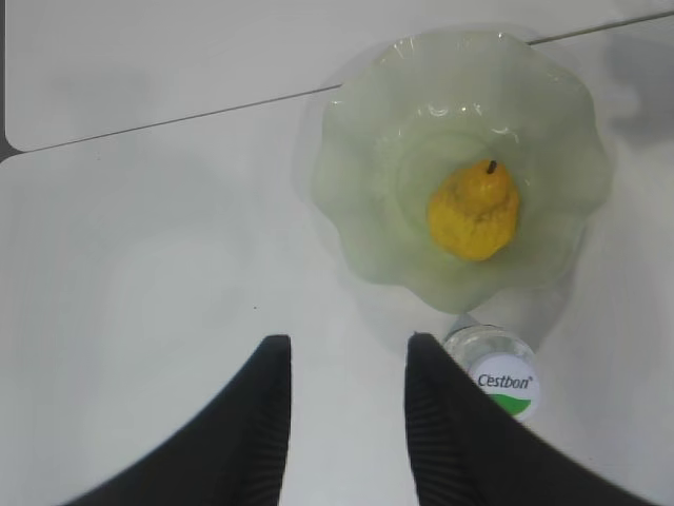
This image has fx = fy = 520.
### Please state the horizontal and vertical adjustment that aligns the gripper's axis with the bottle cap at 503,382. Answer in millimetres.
Right: 73 millimetres, down: 74 millimetres

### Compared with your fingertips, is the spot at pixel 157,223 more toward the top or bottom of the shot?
Top

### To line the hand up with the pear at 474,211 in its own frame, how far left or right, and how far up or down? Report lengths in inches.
Right: 3.6 inches, down: 1.6 inches

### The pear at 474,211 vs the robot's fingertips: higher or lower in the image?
Higher

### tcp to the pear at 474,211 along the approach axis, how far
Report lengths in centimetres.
About 24.5 centimetres

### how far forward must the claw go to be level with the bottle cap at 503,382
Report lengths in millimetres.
About 97 millimetres

